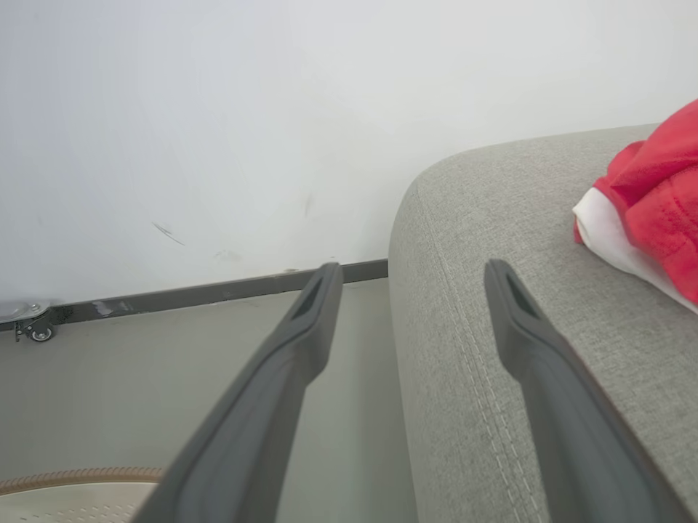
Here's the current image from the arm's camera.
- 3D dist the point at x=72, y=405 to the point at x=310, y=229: 20 inches
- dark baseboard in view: yes
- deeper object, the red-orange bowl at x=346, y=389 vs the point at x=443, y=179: not in view
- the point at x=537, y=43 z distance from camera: 20 inches
